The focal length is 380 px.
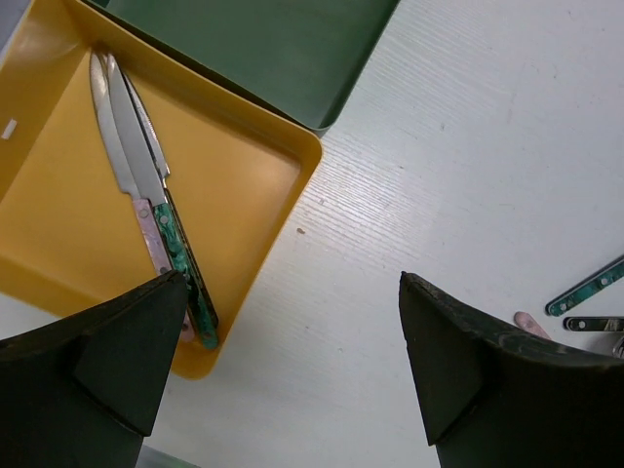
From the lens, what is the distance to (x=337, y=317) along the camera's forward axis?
0.32 m

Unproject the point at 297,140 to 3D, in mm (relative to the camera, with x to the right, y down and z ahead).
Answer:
(-5, -71, 279)

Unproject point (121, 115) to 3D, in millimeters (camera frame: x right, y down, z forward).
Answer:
(-138, -92, 286)

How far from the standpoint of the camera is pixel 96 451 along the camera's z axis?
8.7cm

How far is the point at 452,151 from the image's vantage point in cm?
33.1

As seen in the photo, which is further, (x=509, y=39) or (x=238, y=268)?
(x=509, y=39)

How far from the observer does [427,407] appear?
0.372ft

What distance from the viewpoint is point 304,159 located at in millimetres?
300

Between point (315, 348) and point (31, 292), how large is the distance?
0.684 feet

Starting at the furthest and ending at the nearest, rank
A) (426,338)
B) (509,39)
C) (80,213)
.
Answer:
(509,39) → (80,213) → (426,338)

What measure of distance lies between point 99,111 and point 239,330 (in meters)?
0.20

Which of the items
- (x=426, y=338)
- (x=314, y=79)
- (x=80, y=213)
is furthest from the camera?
(x=314, y=79)

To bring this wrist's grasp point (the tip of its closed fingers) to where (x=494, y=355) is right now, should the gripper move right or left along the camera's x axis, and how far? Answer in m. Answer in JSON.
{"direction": "right", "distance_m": 0.042}

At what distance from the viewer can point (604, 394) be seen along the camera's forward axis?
0.05 m

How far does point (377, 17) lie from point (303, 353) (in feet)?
0.94

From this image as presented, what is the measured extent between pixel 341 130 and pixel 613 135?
0.26 m

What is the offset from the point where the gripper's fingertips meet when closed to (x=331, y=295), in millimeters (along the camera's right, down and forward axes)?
(28, 31, 168)

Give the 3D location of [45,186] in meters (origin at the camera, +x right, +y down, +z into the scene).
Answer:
(-0.195, -0.038, 0.285)

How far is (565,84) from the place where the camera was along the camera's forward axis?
34.5 centimetres

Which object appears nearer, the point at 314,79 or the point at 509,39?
the point at 314,79

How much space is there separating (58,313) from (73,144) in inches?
5.09

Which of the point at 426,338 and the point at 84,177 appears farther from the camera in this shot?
the point at 84,177

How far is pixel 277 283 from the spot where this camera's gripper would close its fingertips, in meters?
0.16

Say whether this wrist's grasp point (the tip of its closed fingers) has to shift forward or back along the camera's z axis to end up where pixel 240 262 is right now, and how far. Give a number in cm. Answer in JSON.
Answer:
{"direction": "forward", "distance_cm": 15.6}

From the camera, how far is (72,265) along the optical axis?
0.29 meters

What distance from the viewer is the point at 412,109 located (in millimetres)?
325

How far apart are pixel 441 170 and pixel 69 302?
30.8 centimetres
